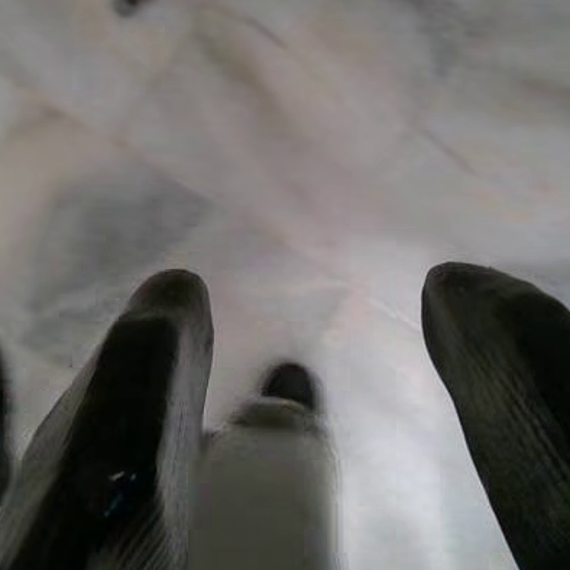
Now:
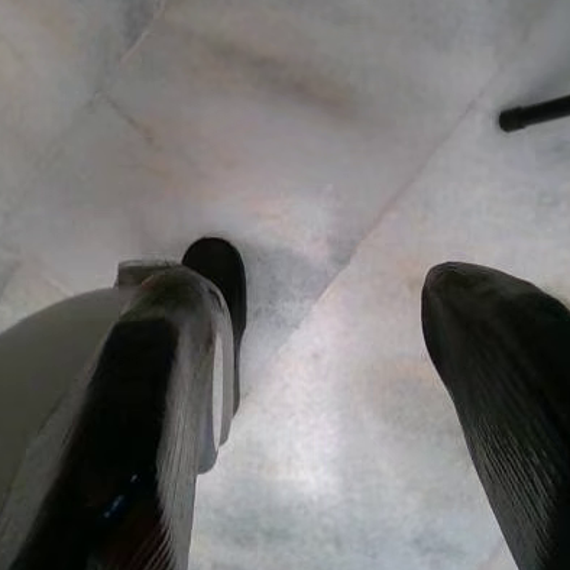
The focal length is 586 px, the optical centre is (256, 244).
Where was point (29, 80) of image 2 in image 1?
[346, 117]
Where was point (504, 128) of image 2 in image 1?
out of view
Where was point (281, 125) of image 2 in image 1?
out of view
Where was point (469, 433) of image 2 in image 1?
on the gripper
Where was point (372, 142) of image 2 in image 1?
out of view
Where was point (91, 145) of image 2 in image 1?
[409, 174]
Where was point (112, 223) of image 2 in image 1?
[433, 248]
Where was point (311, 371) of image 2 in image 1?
out of view
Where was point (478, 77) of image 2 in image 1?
out of view
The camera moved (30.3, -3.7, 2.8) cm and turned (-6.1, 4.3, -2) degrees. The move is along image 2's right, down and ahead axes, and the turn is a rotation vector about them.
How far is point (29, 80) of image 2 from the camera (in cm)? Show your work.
In image 1: (346, 117)
Lens distortion: small
Without the rotation = (346, 117) rotated by (6.1, -4.3, 2) degrees = (309, 54)
Parallax in x = 309 − 29 = 280 px
Pixels from centre = 309 − 256 = 53 px
Depth = (focal length × move right − pixels from centre × move ahead) ÷ parallax = (586 × 30.3 − 53 × 2.8) ÷ 280 = (17755.8 − 148.4) ÷ 280 = 17607.4 ÷ 280 = 62.9 cm
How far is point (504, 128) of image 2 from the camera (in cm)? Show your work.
In image 1: out of view, so can't triangulate
Estimated depth ≈ 63.5 cm
